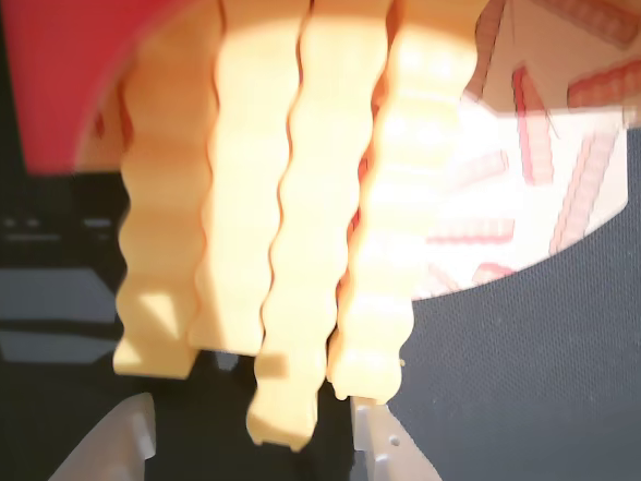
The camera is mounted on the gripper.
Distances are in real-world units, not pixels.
(1) What's the as-the-crow-flies distance from the spot at pixel [535, 394] to the spot at pixel [636, 375]?
Solution: 2.5 cm.
(2) Is the spot at pixel [542, 392] less than 7 cm away from where the picture was taken? Answer yes or no.
Solution: No.
(3) Report the depth value at the spot at pixel [468, 404].
Solution: 12.2 cm.
